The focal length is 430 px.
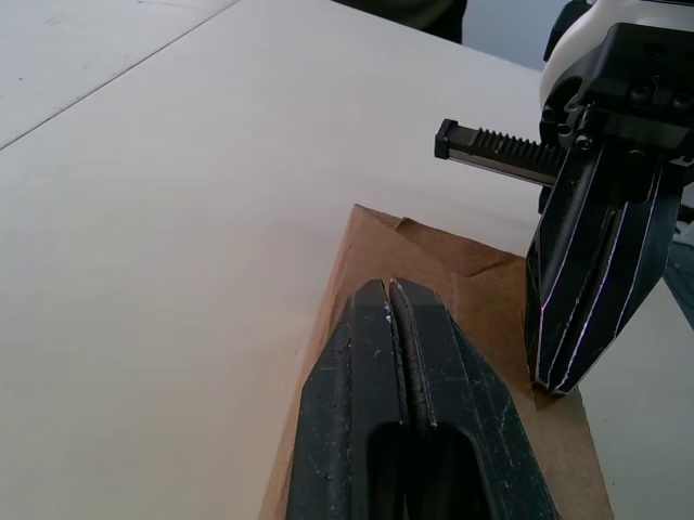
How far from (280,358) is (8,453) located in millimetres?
87

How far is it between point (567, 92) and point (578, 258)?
69 mm

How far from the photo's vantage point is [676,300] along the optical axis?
26.9 centimetres

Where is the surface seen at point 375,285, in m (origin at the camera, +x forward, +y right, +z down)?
(0.086, 0.005, 0.006)

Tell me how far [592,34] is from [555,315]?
105mm

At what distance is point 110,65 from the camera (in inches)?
12.09

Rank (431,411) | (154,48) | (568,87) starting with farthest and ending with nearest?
(154,48) → (568,87) → (431,411)

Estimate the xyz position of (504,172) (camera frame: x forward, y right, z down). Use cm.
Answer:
(15.3, 5.6, -3.0)

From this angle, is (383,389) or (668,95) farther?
(668,95)

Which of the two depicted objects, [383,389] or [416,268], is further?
[416,268]

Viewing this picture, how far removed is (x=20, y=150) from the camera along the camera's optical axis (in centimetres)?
21.8

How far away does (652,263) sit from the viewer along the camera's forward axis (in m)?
0.104

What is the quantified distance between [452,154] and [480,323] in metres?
0.073

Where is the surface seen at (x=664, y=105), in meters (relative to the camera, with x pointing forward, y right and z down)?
(0.109, 0.082, -0.039)

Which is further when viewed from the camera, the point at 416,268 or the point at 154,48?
the point at 154,48

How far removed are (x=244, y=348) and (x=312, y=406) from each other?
112 millimetres

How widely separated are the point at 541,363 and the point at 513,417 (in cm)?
4.6

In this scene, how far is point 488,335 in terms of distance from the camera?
4.23 inches

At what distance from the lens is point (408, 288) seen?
83 millimetres

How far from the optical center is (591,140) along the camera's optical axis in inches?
4.79

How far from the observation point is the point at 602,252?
107mm

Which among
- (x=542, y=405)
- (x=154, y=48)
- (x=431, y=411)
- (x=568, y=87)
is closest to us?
(x=431, y=411)

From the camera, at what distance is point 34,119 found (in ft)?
0.785
